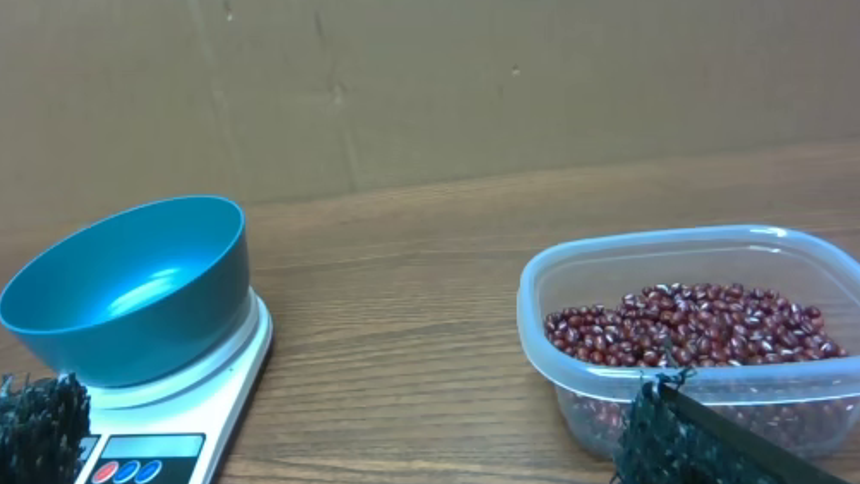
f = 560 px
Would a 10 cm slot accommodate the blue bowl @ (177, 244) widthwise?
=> no
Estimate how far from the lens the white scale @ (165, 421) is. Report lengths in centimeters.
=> 34.2 cm
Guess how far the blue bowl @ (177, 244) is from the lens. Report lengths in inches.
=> 17.9 in
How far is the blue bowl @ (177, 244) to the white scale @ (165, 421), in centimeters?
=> 15.4 cm
